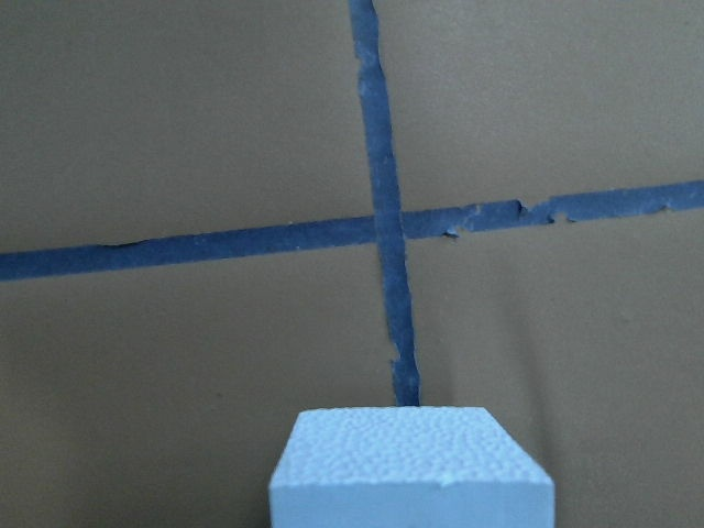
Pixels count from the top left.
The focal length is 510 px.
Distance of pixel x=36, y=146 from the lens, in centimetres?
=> 18.2cm
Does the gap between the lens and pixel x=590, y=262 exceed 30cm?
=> No
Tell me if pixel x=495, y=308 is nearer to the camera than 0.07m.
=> No
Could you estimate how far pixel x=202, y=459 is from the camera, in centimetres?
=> 17.9cm
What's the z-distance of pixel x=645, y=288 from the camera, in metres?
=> 0.180m
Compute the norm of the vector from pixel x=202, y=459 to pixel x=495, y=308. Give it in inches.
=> 4.6in
